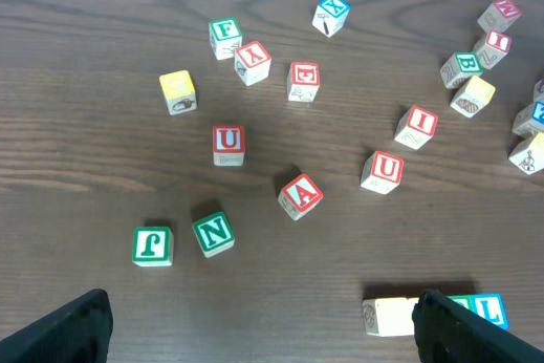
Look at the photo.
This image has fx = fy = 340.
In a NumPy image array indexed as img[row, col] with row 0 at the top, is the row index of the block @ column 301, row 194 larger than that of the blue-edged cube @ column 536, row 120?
yes
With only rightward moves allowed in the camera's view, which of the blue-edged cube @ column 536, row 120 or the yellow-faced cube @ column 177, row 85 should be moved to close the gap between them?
the yellow-faced cube
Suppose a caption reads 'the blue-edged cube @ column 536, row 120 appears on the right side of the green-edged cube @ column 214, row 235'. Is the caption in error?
no
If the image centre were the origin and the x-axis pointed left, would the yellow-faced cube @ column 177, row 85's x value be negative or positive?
positive
